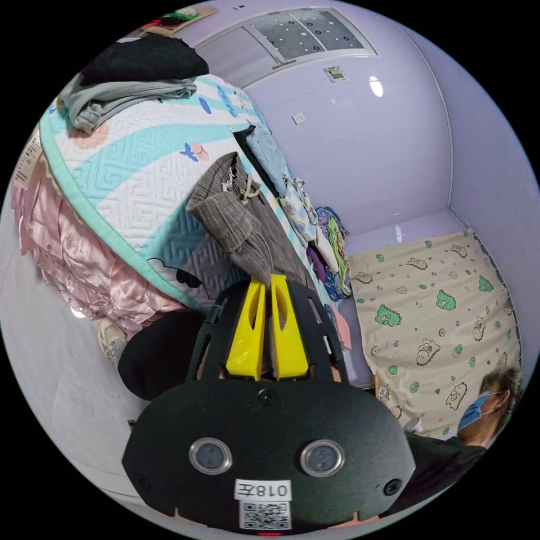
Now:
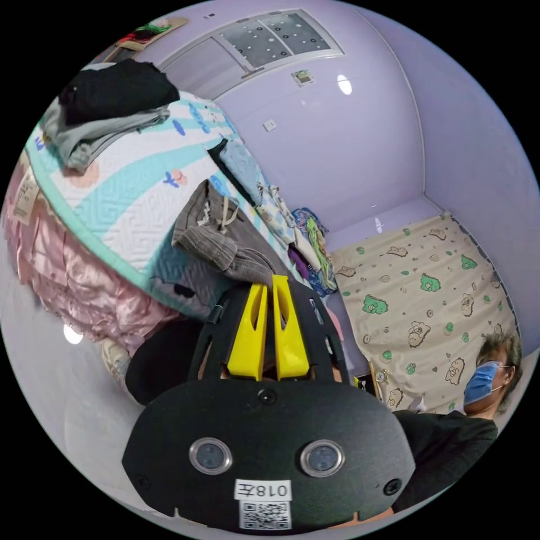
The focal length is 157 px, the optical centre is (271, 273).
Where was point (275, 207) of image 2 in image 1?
[299, 201]
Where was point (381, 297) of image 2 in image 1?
[395, 309]
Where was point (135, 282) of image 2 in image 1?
[130, 262]
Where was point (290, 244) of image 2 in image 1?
[310, 242]
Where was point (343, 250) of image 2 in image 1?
[362, 255]
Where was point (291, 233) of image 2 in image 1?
[313, 230]
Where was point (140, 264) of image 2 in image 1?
[139, 240]
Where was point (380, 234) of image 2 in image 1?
[400, 244]
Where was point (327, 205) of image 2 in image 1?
[350, 206]
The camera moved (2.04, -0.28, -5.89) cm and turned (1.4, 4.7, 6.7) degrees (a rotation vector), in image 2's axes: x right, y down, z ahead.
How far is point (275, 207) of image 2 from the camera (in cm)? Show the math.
Same point in image 1: (299, 201)
Lens distortion: too large to triangulate
Estimated depth ≈ 104.1 cm
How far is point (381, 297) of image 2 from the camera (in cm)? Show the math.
Same point in image 1: (395, 309)
Lens distortion: too large to triangulate
Estimated depth ≈ 158.9 cm
